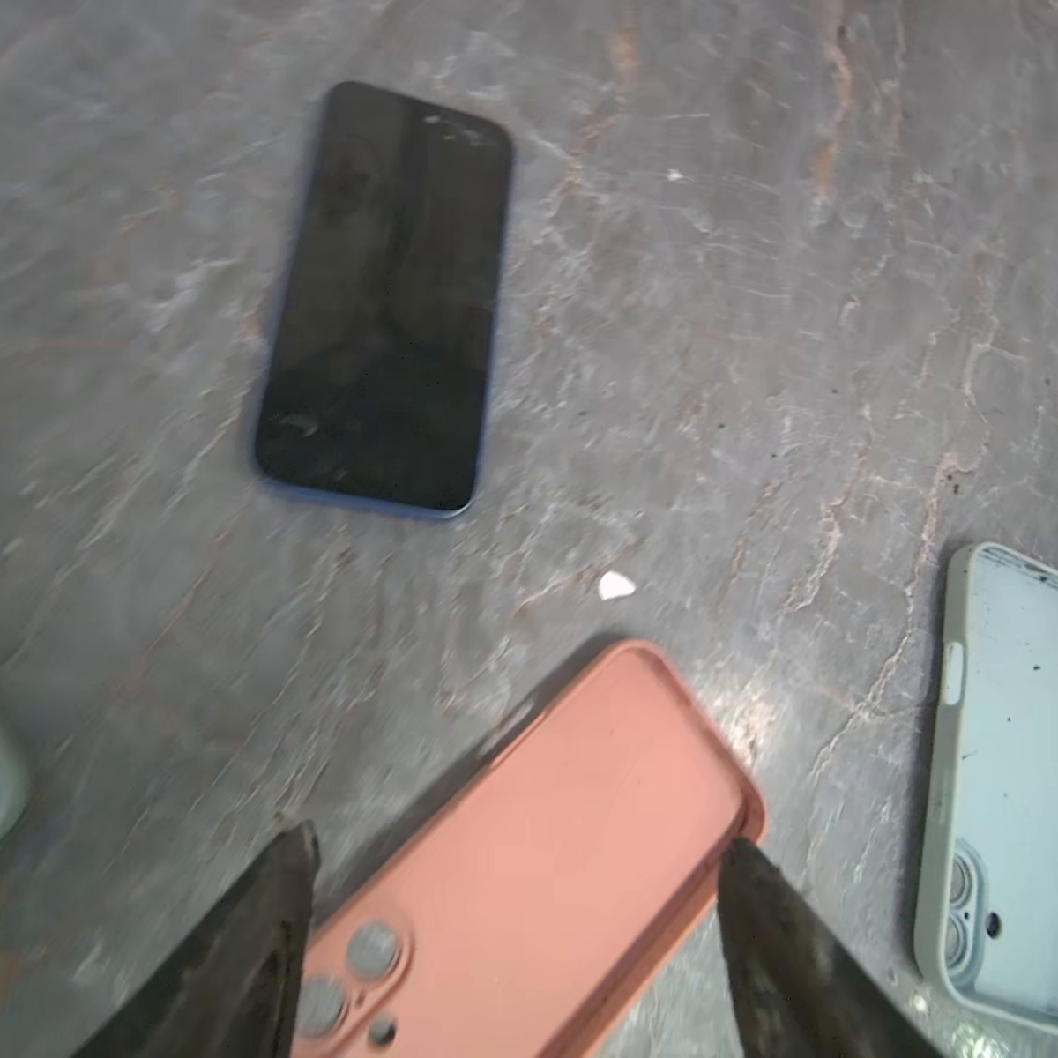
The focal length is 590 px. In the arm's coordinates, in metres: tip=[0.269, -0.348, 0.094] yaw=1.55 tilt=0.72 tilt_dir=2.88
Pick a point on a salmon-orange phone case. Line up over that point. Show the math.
Salmon-orange phone case: pixel (517, 923)
Where the gripper would land: (450, 772)
Gap right in the picture ~ 0.020 m
Gap up in the picture ~ -0.040 m
Picture right, in the arm's axes = (cos(yaw), sin(yaw)) = (cos(1.55), sin(1.55)) = (0.021, 1.000)
Picture up, in the arm's axes = (-sin(yaw), cos(yaw)) = (-1.000, 0.021)
Move = gap right * picture right + gap up * picture up = 0.020 * (0.021, 1.000) + (-0.040) * (-1.000, 0.021) = (0.040, 0.019) m
New position = tip + move = (0.269, -0.348) + (0.040, 0.019) = (0.309, -0.329) m
Length of the move = sqrt(0.040**2 + 0.019**2) = 0.044 m
Already lined up (within 0.02 m)? 0.044 >= 0.02, so no
